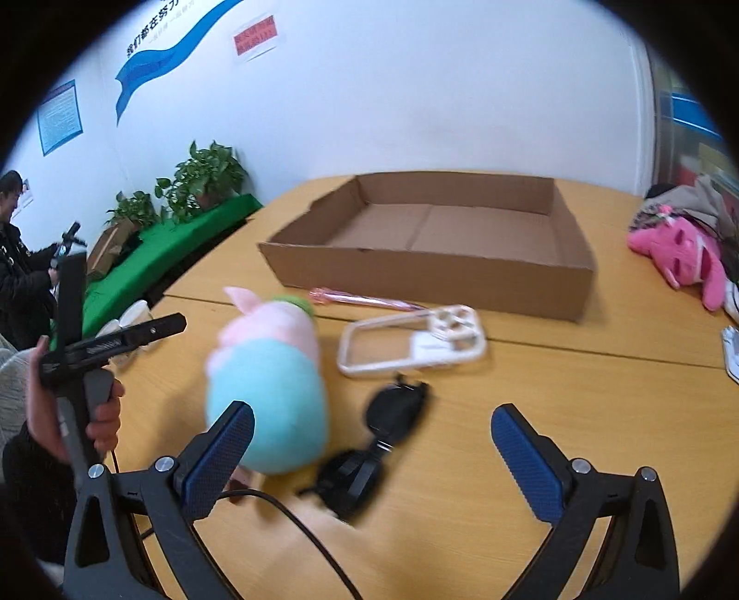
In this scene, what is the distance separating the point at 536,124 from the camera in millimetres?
670

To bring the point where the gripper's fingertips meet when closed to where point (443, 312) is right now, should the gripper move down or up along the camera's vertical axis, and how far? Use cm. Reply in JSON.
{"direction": "up", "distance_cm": 4.3}

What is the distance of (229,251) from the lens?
0.622m

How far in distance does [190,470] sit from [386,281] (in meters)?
0.299

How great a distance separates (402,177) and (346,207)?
5.10 inches

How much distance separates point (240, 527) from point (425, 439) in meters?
0.177

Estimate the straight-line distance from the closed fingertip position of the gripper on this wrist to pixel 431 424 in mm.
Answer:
119

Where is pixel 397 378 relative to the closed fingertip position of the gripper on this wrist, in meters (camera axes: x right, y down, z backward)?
(0.023, 0.020, -0.137)

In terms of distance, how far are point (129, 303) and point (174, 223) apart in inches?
27.44

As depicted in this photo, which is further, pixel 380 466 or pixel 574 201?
pixel 574 201

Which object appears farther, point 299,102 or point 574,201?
point 299,102

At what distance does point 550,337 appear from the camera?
0.263 meters

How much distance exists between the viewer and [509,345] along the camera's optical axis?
27.0cm

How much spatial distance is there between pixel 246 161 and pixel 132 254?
2.467 feet

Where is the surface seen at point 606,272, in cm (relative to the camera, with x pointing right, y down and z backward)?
(36.1, -7.3, -32.4)

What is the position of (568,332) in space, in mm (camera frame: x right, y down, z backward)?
(218, 15, -262)

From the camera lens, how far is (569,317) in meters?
0.269

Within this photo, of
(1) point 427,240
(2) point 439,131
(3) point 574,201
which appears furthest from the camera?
(2) point 439,131

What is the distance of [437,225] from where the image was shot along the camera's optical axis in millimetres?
481

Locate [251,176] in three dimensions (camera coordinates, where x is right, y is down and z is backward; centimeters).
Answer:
(-57.2, -68.0, -114.2)

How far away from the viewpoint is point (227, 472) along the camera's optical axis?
0.080 m

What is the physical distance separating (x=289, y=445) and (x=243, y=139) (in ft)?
4.419

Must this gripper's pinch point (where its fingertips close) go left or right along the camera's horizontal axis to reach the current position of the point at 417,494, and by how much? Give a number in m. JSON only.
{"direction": "right", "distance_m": 0.032}

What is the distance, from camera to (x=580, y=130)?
61.0 cm

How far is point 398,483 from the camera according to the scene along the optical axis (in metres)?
0.190

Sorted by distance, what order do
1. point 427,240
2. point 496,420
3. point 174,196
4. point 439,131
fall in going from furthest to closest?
point 174,196 > point 439,131 > point 427,240 > point 496,420
